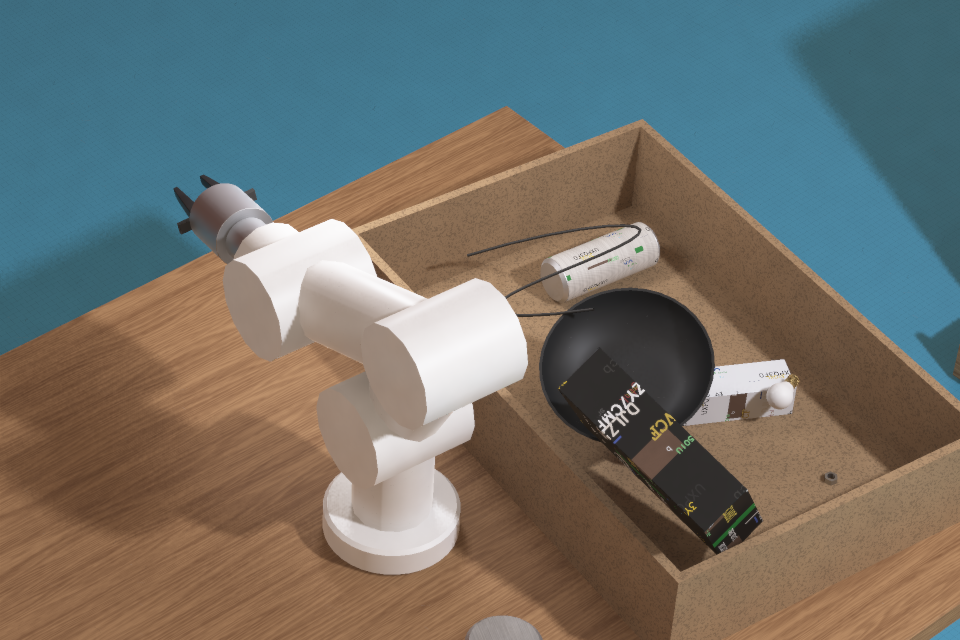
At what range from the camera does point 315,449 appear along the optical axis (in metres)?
2.791

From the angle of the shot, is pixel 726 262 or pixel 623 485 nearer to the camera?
pixel 623 485

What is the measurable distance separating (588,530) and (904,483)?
31.8cm

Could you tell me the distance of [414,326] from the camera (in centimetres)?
242.3

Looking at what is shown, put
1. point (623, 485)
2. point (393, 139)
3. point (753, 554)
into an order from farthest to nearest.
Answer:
point (393, 139)
point (623, 485)
point (753, 554)

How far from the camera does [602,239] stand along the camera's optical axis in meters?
2.986

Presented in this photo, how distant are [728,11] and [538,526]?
1943mm

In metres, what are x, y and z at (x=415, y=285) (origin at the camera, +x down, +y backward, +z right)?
(-0.039, -2.976, -0.072)

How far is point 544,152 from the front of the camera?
3.189 meters

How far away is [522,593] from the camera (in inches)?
104.44

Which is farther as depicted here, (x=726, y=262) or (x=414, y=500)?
(x=726, y=262)

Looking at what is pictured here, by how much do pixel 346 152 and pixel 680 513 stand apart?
5.534 ft

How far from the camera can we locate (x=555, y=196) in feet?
9.924

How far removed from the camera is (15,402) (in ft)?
9.256

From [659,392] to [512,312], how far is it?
14.12 inches

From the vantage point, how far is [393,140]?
4174 mm

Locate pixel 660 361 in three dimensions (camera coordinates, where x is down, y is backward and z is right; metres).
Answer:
(0.043, -2.784, 0.189)
